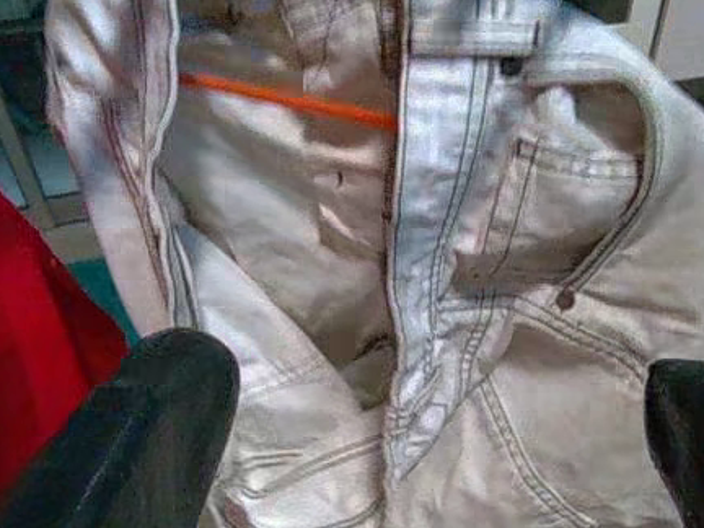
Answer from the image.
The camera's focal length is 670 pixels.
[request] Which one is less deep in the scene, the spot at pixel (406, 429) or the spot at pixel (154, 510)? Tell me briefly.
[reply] The spot at pixel (154, 510).
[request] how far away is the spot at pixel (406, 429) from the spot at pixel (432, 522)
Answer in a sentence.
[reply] The distance is about 2.6 inches.
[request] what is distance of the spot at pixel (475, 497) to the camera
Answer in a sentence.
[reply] The camera is 14.4 inches from the spot at pixel (475, 497).
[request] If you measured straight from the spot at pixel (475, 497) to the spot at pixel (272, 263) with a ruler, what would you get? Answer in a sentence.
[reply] They're about 7.1 inches apart.
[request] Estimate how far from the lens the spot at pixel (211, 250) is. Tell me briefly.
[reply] Close to 15.3 inches.
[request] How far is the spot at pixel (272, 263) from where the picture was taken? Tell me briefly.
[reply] Somewhere near 15.4 inches.
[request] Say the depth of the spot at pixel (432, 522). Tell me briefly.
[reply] Roughly 14.9 inches from the viewpoint.
